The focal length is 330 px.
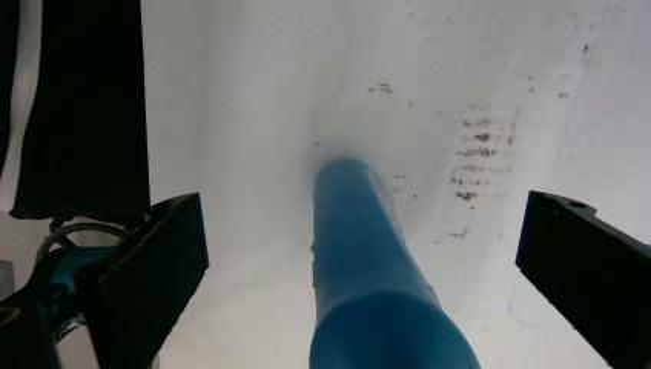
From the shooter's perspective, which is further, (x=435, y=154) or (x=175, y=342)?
(x=175, y=342)

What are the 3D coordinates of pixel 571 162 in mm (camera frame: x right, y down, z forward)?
(185, -16, 248)

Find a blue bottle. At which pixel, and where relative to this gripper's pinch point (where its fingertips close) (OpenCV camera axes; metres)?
(369, 269), offset (0.006, 0.022, 0.000)

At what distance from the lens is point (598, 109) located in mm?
236

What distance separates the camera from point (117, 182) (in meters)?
0.272

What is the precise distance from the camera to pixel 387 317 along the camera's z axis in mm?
96

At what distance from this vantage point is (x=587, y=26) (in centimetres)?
21.9

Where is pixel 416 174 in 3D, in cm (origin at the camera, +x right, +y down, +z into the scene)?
(6.9, -0.7, 24.9)

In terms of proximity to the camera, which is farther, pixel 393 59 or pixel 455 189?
pixel 455 189

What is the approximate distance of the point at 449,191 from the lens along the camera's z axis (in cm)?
25.4

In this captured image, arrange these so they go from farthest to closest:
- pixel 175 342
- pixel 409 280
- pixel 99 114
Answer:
pixel 175 342 > pixel 99 114 > pixel 409 280

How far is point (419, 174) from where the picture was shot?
249 millimetres

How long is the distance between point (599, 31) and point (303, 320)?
1.002 ft

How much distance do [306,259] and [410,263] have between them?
0.522 feet

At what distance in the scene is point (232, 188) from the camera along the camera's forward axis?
0.250 m

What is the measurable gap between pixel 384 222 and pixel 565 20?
19.3cm

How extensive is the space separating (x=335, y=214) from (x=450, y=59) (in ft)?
0.460

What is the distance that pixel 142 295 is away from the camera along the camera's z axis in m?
0.068
